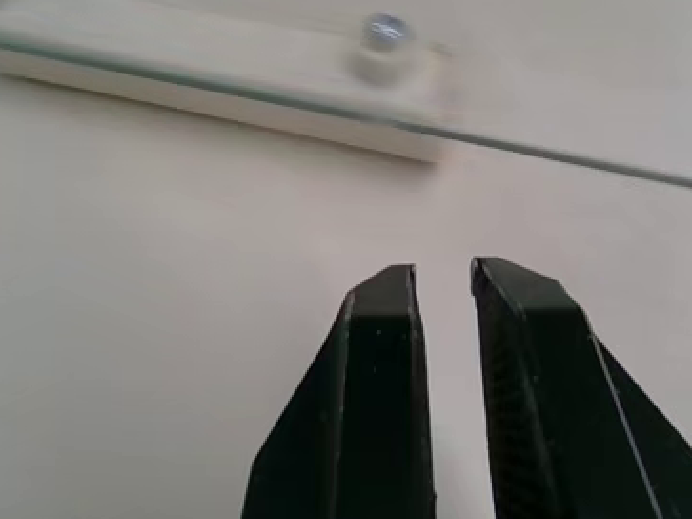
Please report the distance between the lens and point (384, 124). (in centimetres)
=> 14.5 cm
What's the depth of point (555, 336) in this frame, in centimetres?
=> 7.2 cm
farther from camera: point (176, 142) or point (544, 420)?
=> Point (176, 142)
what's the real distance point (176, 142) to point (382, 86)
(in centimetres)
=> 4.9 cm
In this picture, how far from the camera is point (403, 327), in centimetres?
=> 7.5 cm
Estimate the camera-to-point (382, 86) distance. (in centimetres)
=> 14.2 cm
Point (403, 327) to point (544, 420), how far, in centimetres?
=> 1.7 cm
